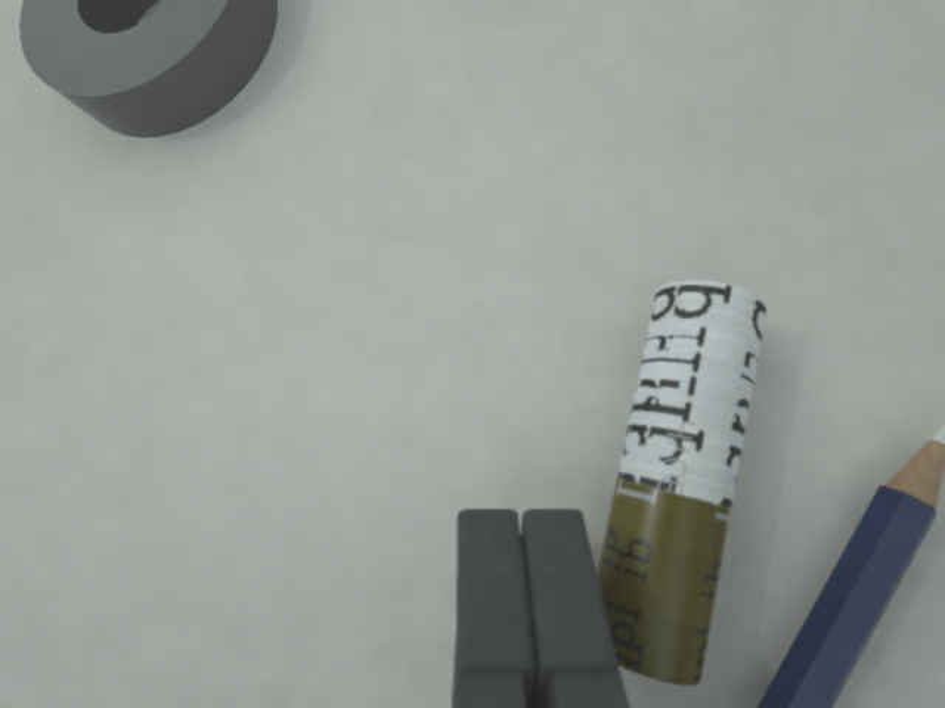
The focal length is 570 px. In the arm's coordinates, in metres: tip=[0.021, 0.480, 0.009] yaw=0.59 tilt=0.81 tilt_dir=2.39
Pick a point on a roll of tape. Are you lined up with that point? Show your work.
Roll of tape: pixel (146, 59)
Going straight down, the gripper lands at: (529, 540)
Gap right in the image ≈ -0.097 m
Gap up in the image ≈ 0.121 m
Image right, in the arm's axes = (cos(yaw), sin(yaw)) = (cos(0.59), sin(0.59)) = (0.831, 0.556)
Image up, in the arm's axes = (-sin(yaw), cos(yaw)) = (-0.556, 0.831)
Move = gap right × image right + gap up × image up = -0.097 × (0.831, 0.556) + 0.121 × (-0.556, 0.831) = (-0.148, 0.047) m
New position = tip + move = (0.021, 0.480) + (-0.148, 0.047) = (-0.127, 0.527) m
Distance to move = √((-0.148)² + 0.047²) = 0.155 m
Lined up (within 0.02 m)? 0.155 ≥ 0.02, so no
